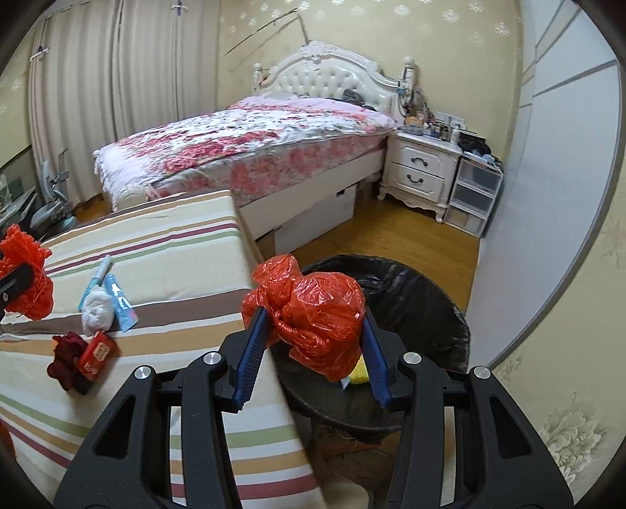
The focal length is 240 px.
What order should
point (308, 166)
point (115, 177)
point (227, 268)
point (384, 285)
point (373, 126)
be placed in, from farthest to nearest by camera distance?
point (373, 126) > point (308, 166) > point (115, 177) > point (384, 285) > point (227, 268)

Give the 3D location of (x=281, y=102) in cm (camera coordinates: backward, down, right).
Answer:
(-186.1, -135.2, -29.0)

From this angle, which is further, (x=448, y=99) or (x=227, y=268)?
(x=448, y=99)

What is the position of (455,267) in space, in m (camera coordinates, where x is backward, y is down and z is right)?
(-1.230, 0.085, 0.824)

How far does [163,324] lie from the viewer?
0.192m

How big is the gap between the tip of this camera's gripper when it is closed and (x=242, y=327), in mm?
99

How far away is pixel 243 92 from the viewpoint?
2.580 m

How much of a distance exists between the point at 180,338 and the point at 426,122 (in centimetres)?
199.6

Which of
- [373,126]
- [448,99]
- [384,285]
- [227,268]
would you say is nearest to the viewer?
[227,268]

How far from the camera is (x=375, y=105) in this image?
5.714ft

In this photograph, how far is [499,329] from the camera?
18.14 inches

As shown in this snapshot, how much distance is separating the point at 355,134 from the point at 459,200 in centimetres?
88.9

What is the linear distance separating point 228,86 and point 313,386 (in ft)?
11.716

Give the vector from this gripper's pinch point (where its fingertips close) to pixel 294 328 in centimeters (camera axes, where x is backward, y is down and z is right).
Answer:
(2.2, -0.2, -1.0)

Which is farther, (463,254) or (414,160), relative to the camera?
(414,160)

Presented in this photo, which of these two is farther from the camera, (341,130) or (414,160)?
(414,160)

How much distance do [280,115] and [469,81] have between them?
1.503 metres

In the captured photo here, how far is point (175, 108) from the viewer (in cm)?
218.7

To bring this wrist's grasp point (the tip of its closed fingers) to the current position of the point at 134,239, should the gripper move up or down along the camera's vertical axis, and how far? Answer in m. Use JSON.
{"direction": "up", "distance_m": 0.056}

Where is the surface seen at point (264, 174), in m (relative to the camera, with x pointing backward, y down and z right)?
(-0.846, -0.289, -0.181)

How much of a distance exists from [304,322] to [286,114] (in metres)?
1.662

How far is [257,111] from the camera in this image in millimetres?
1702

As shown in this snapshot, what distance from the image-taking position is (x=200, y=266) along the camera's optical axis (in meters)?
0.256

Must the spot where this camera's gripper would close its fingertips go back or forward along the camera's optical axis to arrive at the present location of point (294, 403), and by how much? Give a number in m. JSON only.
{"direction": "forward", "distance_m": 0.079}

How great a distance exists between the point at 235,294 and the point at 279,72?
279.4 centimetres

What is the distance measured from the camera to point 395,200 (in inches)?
72.13

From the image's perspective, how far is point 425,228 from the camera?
153.7 cm
